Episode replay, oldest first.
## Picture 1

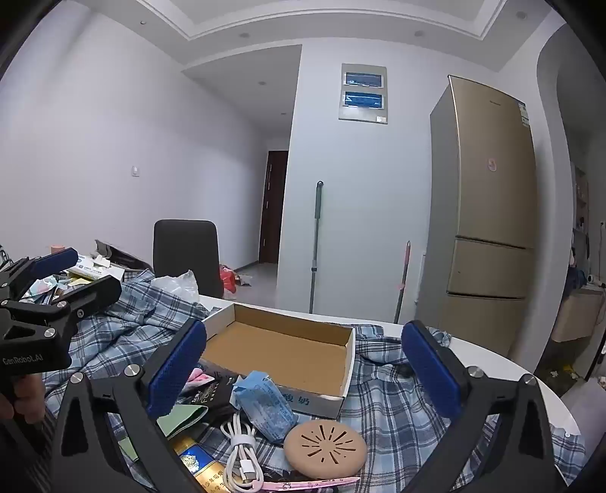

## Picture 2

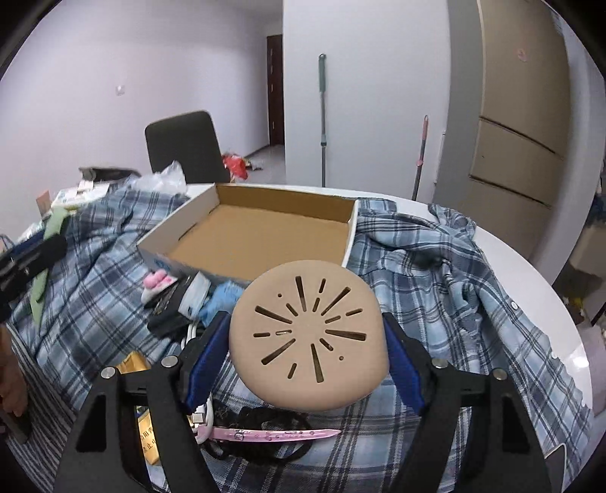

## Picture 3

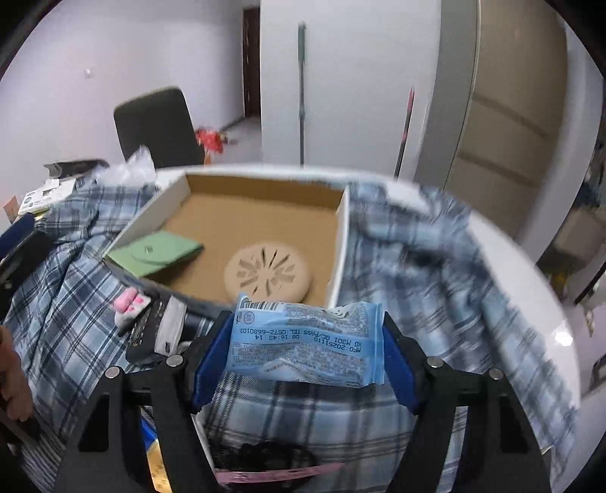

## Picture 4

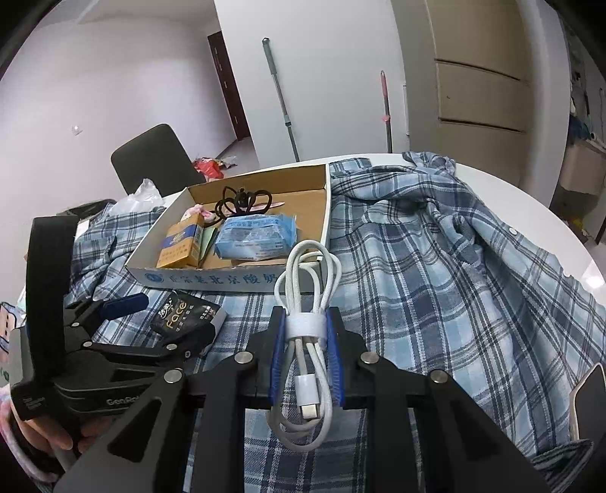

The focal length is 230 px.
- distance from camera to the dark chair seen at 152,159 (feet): 3
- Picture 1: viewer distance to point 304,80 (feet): 4
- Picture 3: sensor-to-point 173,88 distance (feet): 2
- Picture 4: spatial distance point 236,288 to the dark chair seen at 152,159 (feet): 3
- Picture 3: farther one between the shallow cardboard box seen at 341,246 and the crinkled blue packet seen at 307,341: shallow cardboard box
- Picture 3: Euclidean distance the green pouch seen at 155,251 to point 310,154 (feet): 4
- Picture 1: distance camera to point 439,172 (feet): 4
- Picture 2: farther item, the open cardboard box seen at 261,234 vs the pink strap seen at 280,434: open cardboard box
